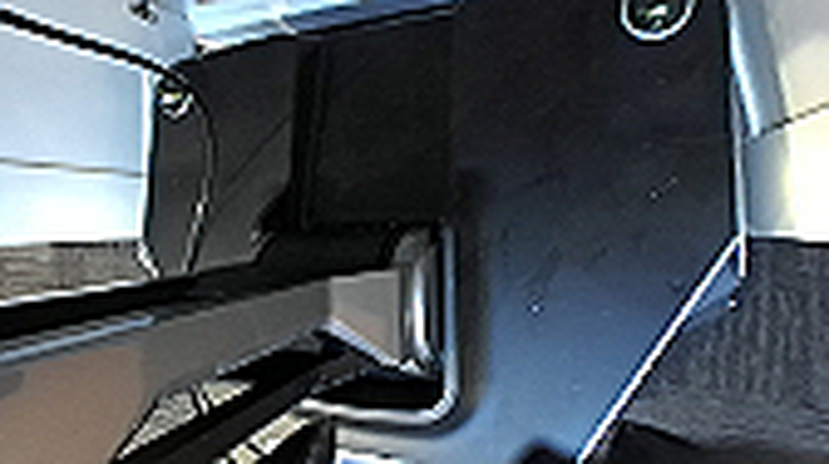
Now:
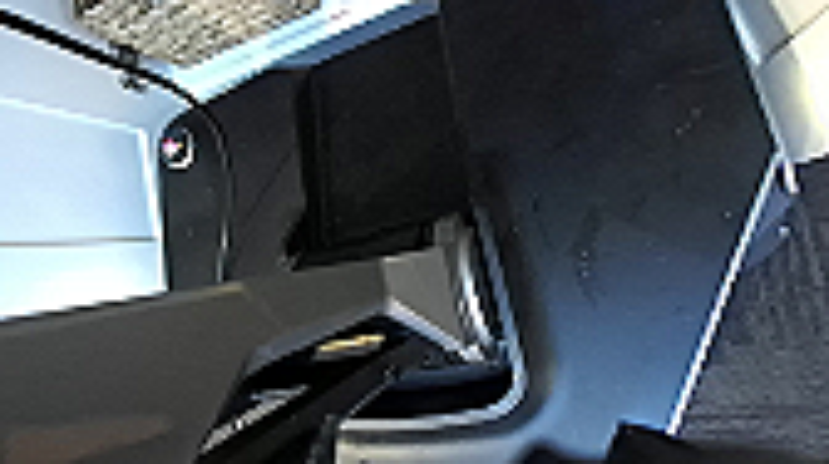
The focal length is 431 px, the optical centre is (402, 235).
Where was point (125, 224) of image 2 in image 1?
[116, 156]
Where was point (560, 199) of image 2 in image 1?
[527, 234]
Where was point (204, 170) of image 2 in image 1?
[197, 124]
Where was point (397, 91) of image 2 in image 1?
[400, 85]
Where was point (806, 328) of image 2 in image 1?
[738, 384]
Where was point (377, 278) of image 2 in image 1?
[322, 298]
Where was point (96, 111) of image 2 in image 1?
[100, 34]
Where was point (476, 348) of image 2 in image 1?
[412, 362]
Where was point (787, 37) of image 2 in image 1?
[785, 118]
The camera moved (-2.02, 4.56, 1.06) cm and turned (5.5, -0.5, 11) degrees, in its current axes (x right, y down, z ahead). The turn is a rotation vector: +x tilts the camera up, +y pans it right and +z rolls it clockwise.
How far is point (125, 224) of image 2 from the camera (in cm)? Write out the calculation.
In image 1: (116, 156)
Lens distortion: small
Corrected for the turn = (116, 156) rotated by (-5.5, 0.5, -11) degrees = (118, 253)
Disparity in y = 253 − 224 = 29 px
Pixels from centre = 253 − 235 = 18 px
Depth = (focal length × move down − pixels from centre × move ahead) ÷ disparity = (431 × 4.56 − 18 × 1.06) ÷ 29 = (1965.36 − 19.08) ÷ 29 = 1946.28 ÷ 29 = 67.1 cm
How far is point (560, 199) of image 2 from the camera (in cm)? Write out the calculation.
In image 1: (527, 234)
Lens distortion: small
Corrected for the turn = (527, 234) rotated by (-5.5, 0.5, -11) degrees = (533, 251)
Disparity in y = 251 − 199 = 52 px
Pixels from centre = 251 − 235 = 16 px
Depth = (focal length × move down − pixels from centre × move ahead) ÷ disparity = (431 × 4.56 − 16 × 1.06) ÷ 52 = (1965.36 − 16.96) ÷ 52 = 1948.4 ÷ 52 = 37.5 cm
